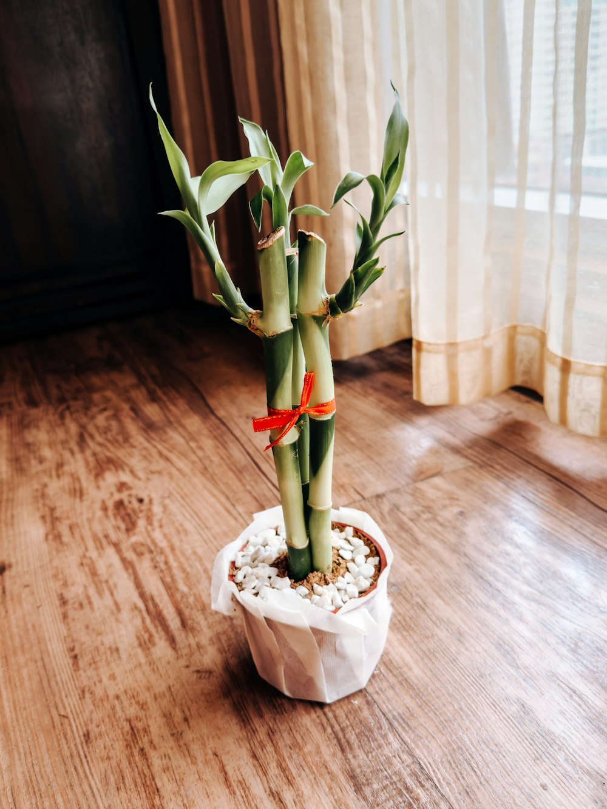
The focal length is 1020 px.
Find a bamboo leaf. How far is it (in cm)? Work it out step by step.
Location: (177, 163)
Endpoints: (150, 84), (196, 218)
Apparent size = sqrt((196 - 150)^2 + (218 - 84)^2) = 142 px
True size ≈ 8.4 cm
Depth = focal length * true size / apparent size = 1020 * 8.4 / 142 = 60.3 cm
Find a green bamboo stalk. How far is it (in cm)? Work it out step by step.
Location: (281, 391)
Endpoints: (269, 236), (298, 578)
Apparent size = sqrt((298 - 269)^2 + (578 - 236)^2) = 343 px
True size ≈ 22.1 cm
Depth = focal length * true size / apparent size = 1020 * 22.1 / 343 = 65.7 cm
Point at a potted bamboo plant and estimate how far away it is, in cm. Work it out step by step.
Location: (300, 538)
Endpoints: (257, 125), (315, 698)
Apparent size = sqrt((315 - 257)^2 + (698 - 125)^2) = 576 px
True size ≈ 38.5 cm
Depth = focal length * true size / apparent size = 1020 * 38.5 / 576 = 68.2 cm
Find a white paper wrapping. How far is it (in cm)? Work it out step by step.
Location: (307, 627)
Endpoints: (224, 548), (370, 675)
Apparent size = sqrt((370 - 224)^2 + (675 - 548)^2) = 194 px
True size ≈ 13.3 cm
Depth = focal length * true size / apparent size = 1020 * 13.3 / 194 = 69.9 cm
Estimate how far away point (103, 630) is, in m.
0.82
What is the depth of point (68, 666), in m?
0.78
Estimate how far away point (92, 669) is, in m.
0.78
